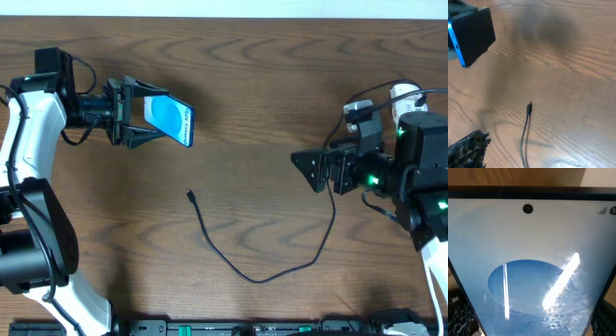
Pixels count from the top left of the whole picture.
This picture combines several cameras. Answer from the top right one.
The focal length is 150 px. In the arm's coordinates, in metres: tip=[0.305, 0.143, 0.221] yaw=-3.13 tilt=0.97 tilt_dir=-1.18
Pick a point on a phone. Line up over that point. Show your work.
Phone: at (476, 32)
Going straight down, the gripper lands at: (613, 150)
Offset right in the image ≈ -0.175 m
Offset up in the image ≈ 0.191 m
Image right, in the arm's axes = (cos(yaw), sin(yaw)) = (cos(-3.13), sin(-3.13)) = (-1.000, -0.012)
Image up, in the arm's axes = (-sin(yaw), cos(yaw)) = (0.012, -1.000)
Move = offset right * image right + offset up * image up = -0.175 * (-1.000, -0.012) + 0.191 * (0.012, -1.000) = (0.177, -0.189) m
Goal = tip + move = (0.305, 0.143) + (0.177, -0.189) = (0.482, -0.046) m
Distance to move = sqrt(0.177^2 + (-0.189)^2) = 0.259 m
Lined up before moving (within 0.02 m)? 0.259 >= 0.02, so no
